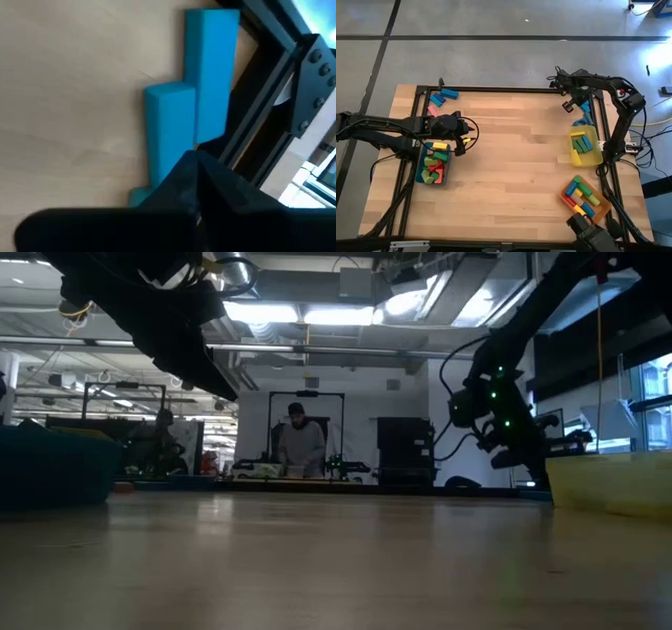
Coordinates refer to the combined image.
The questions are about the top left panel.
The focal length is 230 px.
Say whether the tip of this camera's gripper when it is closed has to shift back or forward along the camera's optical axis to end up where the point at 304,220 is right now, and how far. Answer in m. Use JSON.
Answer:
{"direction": "back", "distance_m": 0.076}

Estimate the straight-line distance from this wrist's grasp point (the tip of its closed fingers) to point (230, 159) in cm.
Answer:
6.0

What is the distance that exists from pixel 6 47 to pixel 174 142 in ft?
0.290

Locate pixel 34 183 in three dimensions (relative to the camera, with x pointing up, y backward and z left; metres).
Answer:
(-0.029, -0.116, 0.068)

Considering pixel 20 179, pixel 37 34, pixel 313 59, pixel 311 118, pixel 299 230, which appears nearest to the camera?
pixel 299 230

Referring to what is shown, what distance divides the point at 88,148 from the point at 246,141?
0.339ft

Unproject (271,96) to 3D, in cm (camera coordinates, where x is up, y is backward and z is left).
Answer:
(1.9, -14.8, -6.9)

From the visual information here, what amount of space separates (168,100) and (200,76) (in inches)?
0.87

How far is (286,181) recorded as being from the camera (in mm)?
261

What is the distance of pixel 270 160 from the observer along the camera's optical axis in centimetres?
18.7

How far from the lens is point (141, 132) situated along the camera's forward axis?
13.3 cm

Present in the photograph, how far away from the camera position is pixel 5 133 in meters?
0.100

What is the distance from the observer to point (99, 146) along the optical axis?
0.124 m

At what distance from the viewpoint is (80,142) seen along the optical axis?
11.8 cm

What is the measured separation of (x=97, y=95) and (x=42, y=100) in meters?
0.024

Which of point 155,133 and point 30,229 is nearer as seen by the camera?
point 30,229

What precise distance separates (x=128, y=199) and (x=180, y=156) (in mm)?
49

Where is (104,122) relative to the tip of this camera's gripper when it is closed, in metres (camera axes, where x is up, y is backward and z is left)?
(0.019, -0.011, 0.045)

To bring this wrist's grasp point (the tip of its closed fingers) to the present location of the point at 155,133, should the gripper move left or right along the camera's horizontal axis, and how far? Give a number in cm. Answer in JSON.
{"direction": "left", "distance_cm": 1.9}

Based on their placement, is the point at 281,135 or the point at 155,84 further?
the point at 281,135

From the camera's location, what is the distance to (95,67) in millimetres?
105

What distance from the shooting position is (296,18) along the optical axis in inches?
5.18

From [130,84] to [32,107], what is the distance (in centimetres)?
4.6

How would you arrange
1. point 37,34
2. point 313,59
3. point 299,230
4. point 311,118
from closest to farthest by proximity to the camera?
point 299,230
point 37,34
point 313,59
point 311,118

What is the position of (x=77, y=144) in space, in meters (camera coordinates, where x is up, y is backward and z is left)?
(-0.009, -0.118, 0.047)

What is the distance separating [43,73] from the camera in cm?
9.6
